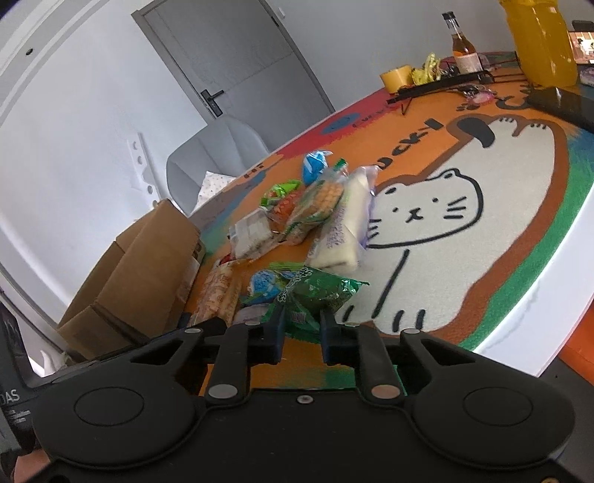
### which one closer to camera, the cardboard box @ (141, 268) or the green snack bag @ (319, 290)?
The green snack bag.

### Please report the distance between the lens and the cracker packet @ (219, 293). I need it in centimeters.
Approx. 22 centimeters.

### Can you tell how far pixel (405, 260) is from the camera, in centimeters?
Approx. 18 centimeters.

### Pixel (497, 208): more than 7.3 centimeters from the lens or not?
Yes.

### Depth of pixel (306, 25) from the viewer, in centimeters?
Approx. 130 centimeters.

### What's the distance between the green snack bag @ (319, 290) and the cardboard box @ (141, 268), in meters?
Approx. 0.21 meters.

